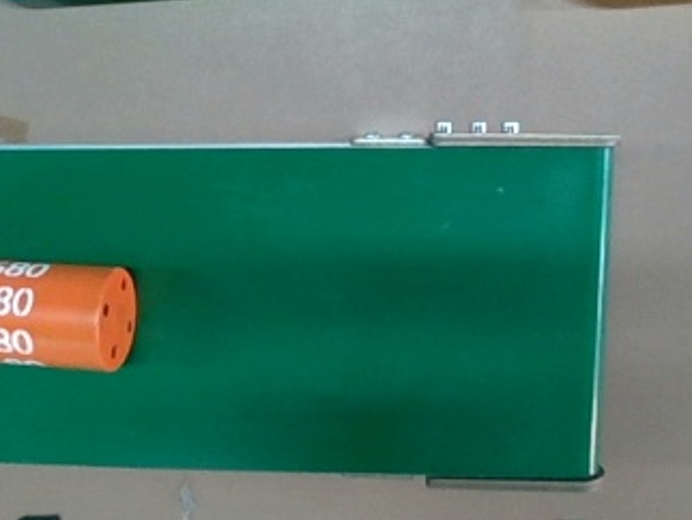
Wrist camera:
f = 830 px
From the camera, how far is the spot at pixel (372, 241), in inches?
14.3
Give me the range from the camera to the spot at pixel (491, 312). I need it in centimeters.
36.5
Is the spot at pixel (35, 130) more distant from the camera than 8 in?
yes
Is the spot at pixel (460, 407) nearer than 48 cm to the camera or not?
yes
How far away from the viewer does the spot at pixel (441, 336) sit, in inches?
14.5
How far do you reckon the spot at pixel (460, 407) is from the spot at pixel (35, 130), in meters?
0.264
